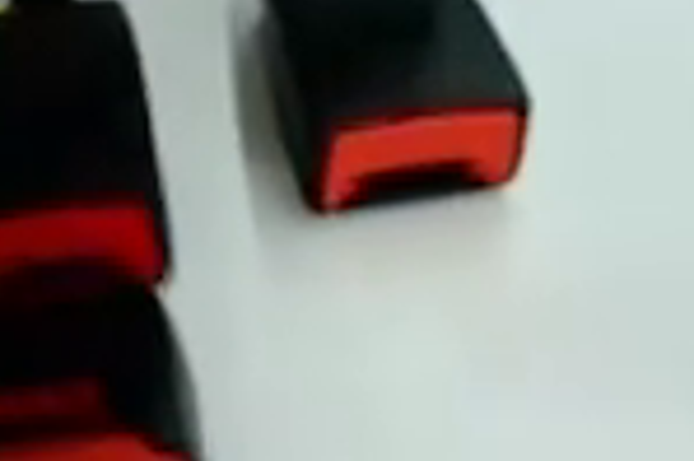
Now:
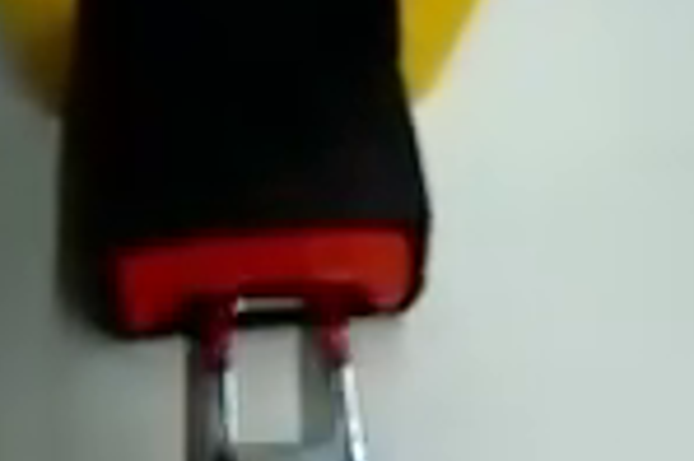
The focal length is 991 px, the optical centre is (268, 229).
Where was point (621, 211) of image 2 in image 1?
[640, 123]
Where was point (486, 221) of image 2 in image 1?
[550, 136]
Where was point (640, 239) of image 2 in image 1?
[657, 140]
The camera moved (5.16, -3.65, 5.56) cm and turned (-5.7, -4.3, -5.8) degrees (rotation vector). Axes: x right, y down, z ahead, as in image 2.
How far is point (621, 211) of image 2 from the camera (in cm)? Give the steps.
Match in image 1: (640, 123)
Lens distortion: too large to triangulate
Estimated depth ~ 17.2 cm
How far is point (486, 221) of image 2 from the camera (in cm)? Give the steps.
Match in image 1: (550, 136)
Lens distortion: too large to triangulate
Estimated depth ~ 17.1 cm
